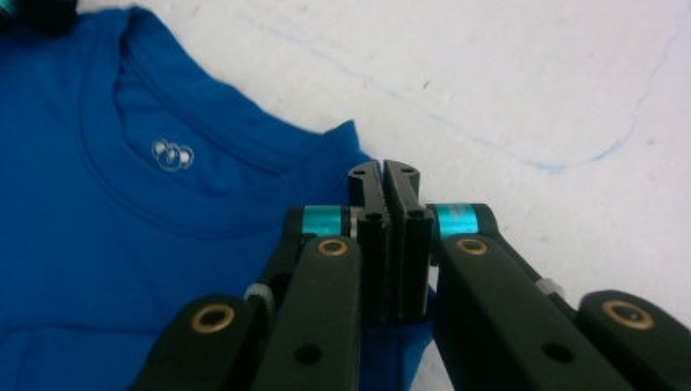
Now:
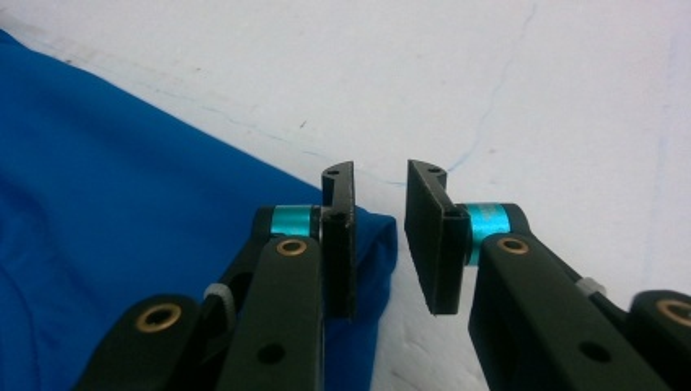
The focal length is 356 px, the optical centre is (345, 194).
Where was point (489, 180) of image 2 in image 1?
[647, 175]
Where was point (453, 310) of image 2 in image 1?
on the gripper
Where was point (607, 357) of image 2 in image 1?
on the gripper
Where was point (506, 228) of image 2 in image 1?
on the gripper
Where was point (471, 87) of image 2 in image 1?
[625, 63]
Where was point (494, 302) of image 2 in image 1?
on the gripper
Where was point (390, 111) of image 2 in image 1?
[527, 81]
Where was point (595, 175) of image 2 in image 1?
out of view
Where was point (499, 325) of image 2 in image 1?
on the gripper
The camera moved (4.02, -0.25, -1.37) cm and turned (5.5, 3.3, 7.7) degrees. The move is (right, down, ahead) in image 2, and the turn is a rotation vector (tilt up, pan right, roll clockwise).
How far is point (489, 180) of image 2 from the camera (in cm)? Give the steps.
In image 1: (647, 175)
Lens distortion: small
Without the rotation = (647, 175) rotated by (-5.5, -3.3, -7.7) degrees = (609, 172)
Parallax in x = 609 − 489 = 120 px
Pixels from centre = 609 − 345 = 264 px
Depth = (focal length × move right − pixels from centre × move ahead) / parallax = (356 × 4.02 − 264 × (-1.37)) / 120 = (1431.12 − (-361.68)) / 120 = 1792.8 / 120 = 14.9 cm
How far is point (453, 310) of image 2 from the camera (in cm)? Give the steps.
In image 1: it moves with the camera, so can't triangulate
Estimated depth ≈ 8.6 cm
